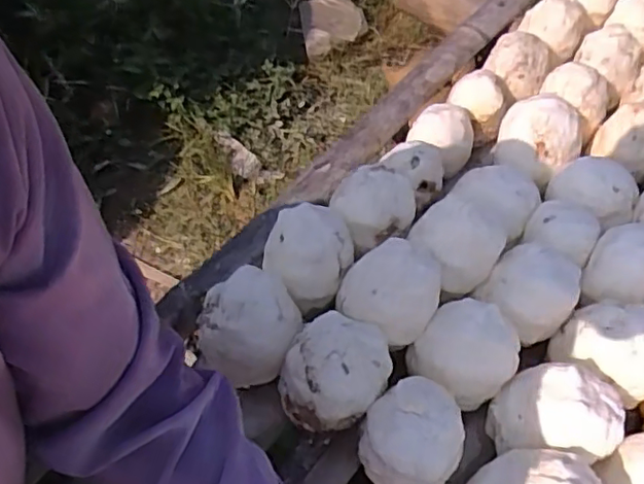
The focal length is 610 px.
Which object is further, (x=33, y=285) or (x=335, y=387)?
(x=335, y=387)

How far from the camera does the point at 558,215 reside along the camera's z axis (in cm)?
55.5

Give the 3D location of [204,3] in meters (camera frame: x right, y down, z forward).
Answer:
(-0.291, -0.588, 1.519)

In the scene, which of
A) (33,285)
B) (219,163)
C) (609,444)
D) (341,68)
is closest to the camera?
(33,285)

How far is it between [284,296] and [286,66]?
3.898 ft

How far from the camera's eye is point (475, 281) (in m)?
0.526

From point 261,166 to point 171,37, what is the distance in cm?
37.7

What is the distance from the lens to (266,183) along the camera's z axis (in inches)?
58.48

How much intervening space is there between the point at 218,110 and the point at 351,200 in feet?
3.501

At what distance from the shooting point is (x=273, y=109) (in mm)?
1584

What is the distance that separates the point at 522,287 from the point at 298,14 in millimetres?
1355

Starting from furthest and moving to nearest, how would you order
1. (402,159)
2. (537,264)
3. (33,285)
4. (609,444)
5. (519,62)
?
(519,62)
(402,159)
(537,264)
(609,444)
(33,285)

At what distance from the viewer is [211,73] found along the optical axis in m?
1.556

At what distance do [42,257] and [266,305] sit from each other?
23.8 centimetres

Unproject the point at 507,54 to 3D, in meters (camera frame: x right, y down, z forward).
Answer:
(0.201, -0.203, 0.666)

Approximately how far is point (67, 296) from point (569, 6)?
2.120 feet

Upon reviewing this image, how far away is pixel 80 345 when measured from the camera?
29.0 cm

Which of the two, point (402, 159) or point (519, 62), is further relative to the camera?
point (519, 62)

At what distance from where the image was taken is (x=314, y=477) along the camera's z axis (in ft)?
1.677

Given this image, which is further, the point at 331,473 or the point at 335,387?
the point at 331,473

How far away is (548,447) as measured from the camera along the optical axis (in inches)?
17.22

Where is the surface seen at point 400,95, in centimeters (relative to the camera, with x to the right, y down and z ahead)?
(9.1, -17.0, 71.3)

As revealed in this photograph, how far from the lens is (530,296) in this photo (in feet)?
1.642
